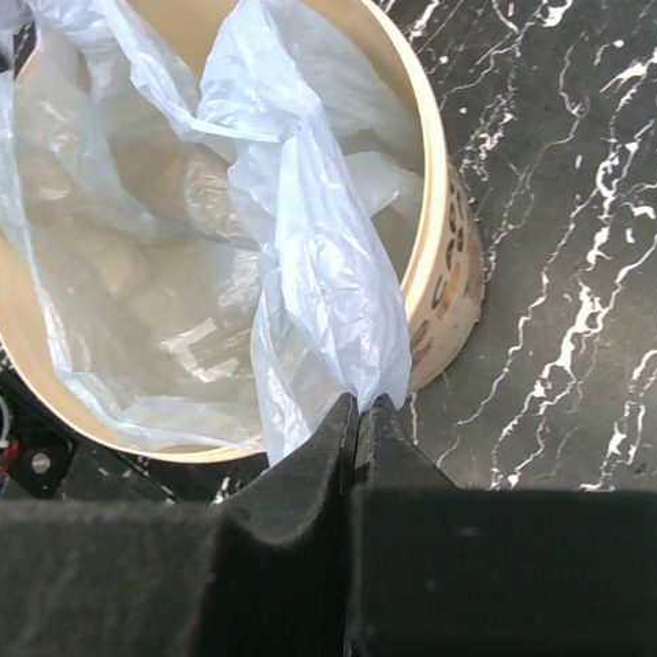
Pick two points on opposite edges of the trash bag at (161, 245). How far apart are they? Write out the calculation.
Real span: about 16.8 cm
Edge pixels: (161, 40), (161, 448)
Span in pixels = 448 - 40 = 408 px
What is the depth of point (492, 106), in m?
0.475
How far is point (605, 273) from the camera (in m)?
0.440
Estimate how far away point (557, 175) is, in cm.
45.6
